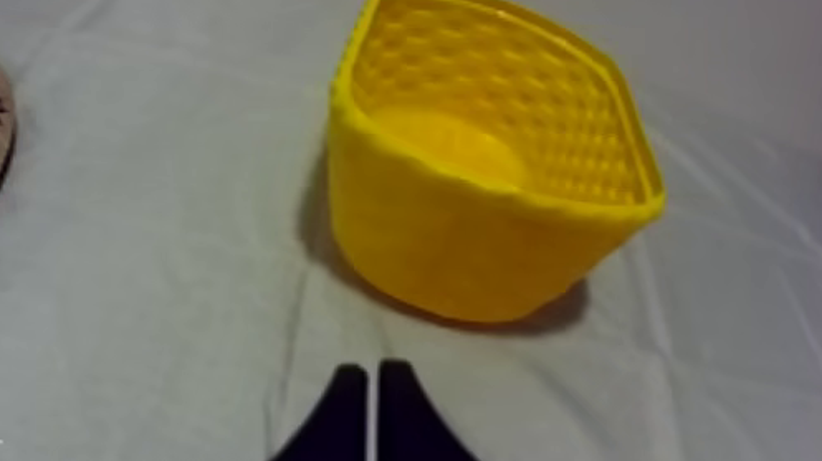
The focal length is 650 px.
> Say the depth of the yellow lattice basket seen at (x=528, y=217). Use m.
Roughly 0.283 m.
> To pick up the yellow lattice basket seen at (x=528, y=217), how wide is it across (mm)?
Roughly 159 mm.
